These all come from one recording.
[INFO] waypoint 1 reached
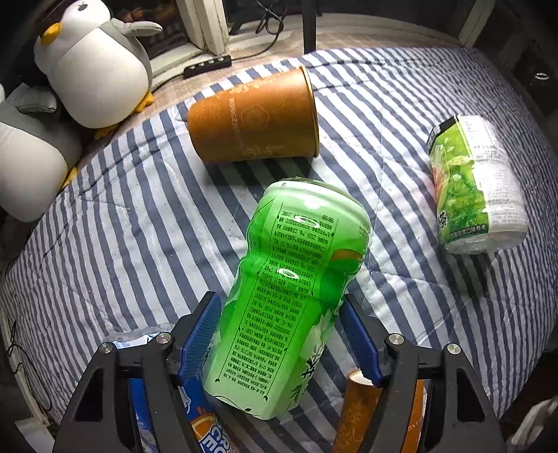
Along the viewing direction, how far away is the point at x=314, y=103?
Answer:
109 mm.
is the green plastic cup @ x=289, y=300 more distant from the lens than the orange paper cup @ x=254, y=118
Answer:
No.
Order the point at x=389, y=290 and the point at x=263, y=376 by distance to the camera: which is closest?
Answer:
The point at x=263, y=376.
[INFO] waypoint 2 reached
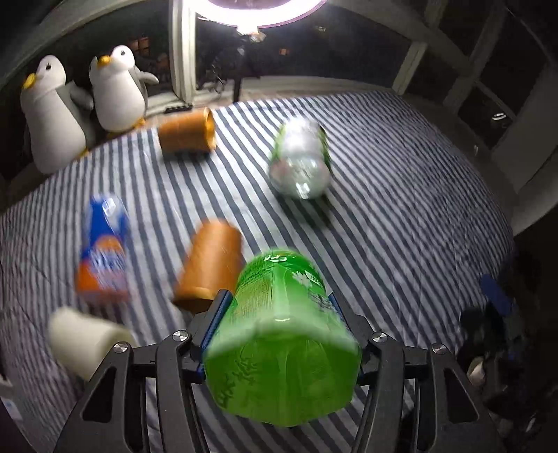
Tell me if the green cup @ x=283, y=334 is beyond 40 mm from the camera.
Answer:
Yes.
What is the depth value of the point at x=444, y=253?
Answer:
307 mm.
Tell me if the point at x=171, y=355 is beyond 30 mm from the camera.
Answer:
Yes.
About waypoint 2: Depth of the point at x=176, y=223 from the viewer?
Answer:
258 mm.
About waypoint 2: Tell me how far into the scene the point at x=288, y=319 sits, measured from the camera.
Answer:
69 mm.
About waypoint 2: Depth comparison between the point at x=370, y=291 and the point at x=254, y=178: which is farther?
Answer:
The point at x=254, y=178.
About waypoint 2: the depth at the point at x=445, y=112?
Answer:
794 mm.
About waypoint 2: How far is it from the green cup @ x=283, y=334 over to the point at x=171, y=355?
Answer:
42 mm.
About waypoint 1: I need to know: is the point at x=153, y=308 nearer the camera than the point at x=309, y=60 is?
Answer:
Yes.
